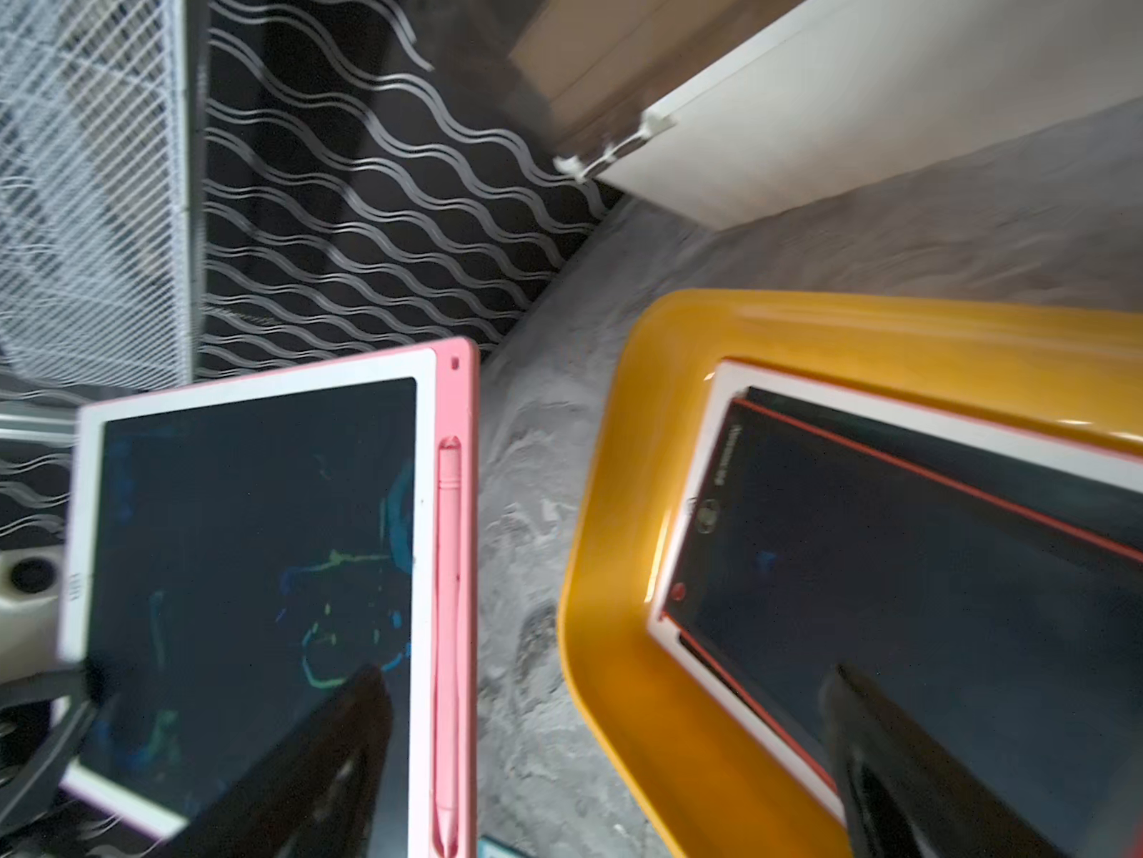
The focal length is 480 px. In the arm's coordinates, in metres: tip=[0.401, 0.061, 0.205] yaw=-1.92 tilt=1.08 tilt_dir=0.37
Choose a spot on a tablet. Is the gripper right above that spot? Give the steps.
Tablet: at (269, 525)
Spot straight below the gripper: (614, 696)
Error right in the picture ≈ -0.198 m
Error up in the picture ≈ 0.038 m
Picture right, in the arm's axes = (cos(yaw), sin(yaw)) = (cos(-1.92), sin(-1.92)) = (-0.342, -0.940)
Picture up, in the arm's axes = (-sin(yaw), cos(yaw)) = (0.940, -0.342)
Move = error right · picture right + error up · picture up = -0.198 · (-0.342, -0.940) + 0.038 · (0.940, -0.342) = (0.103, 0.173) m
Goal = tip + move = (0.401, 0.061) + (0.103, 0.173) = (0.504, 0.234) m
Distance to move = √(0.103² + 0.173²) = 0.201 m
Lined up (within 0.02 m)? 0.201 ≥ 0.02, so no
